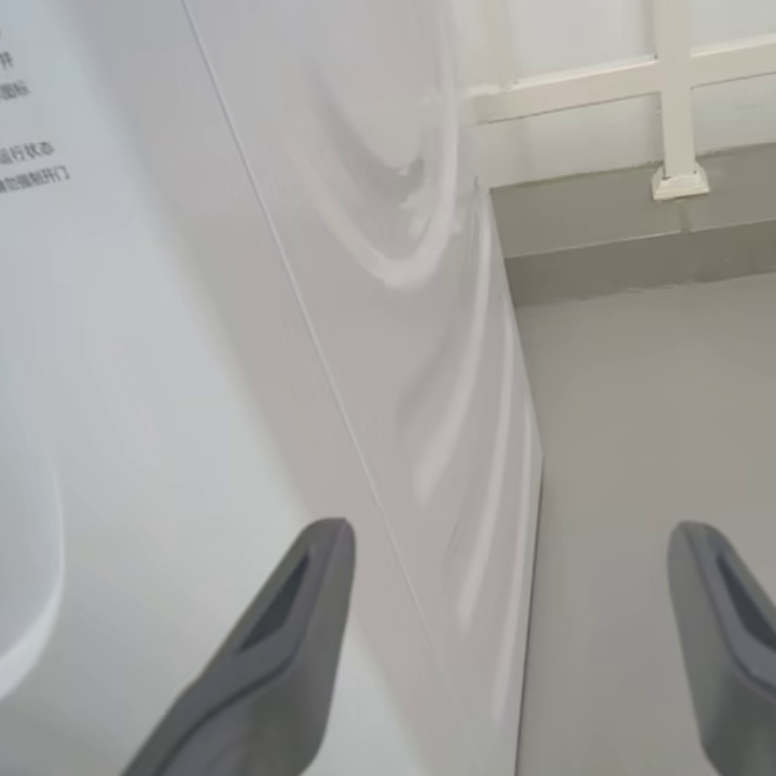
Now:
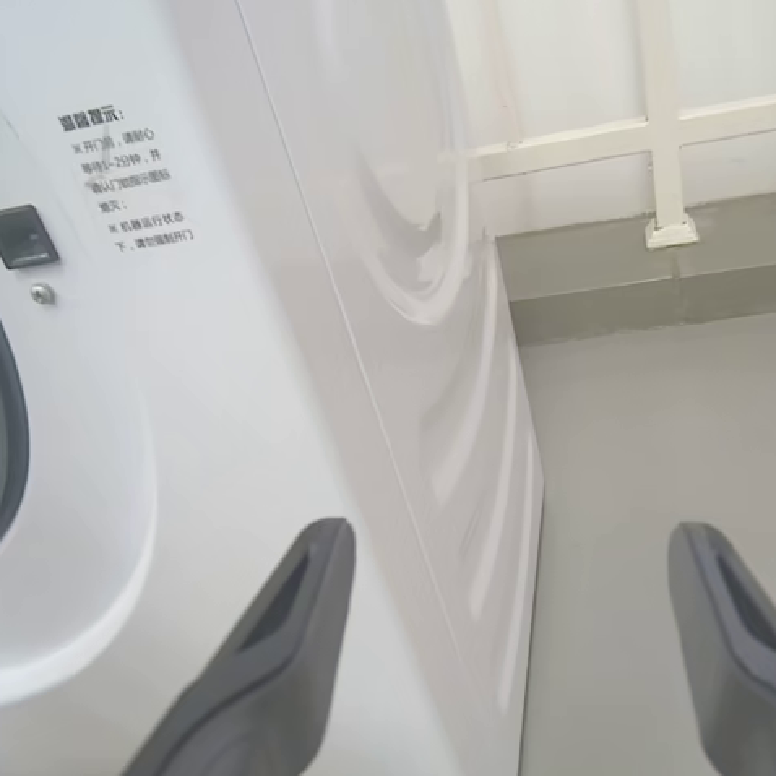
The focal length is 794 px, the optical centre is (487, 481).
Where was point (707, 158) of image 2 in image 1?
[719, 101]
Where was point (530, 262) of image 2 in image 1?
[527, 215]
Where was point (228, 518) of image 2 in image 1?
[152, 534]
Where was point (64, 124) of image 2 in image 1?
out of view
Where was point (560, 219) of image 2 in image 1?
[560, 170]
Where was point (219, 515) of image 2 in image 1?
[141, 530]
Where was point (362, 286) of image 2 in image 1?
[318, 242]
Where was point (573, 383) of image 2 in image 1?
[576, 348]
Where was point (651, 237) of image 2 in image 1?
[659, 188]
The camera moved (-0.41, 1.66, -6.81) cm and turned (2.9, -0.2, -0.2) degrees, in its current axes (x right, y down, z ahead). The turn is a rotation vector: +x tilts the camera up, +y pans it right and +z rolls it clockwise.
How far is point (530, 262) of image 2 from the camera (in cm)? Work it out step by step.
Match in image 1: (527, 215)
Lens distortion: small
Without the rotation = (527, 215) rotated by (-2.9, 0.2, 0.2) degrees = (530, 259)
Disparity in y = 259 - 262 = -3 px, too small to triangulate
Depth by eye ≈ 124.7 cm
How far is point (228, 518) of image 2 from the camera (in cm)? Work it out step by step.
Match in image 1: (152, 534)
Lens distortion: small
Without the rotation = (152, 534) rotated by (-2.9, 0.2, 0.2) degrees = (153, 573)
Disparity in x = 153 - 228 = -75 px
Pixels from centre = 153 - 487 = -334 px
Depth = (focal length × move right - pixels from centre × move ahead) / disparity = (794 × (-0.41) - (-334) × (-6.81)) / (-75) = (-325.54 - 2274.54) / (-75) = -2600.08 / (-75) = 34.7 cm
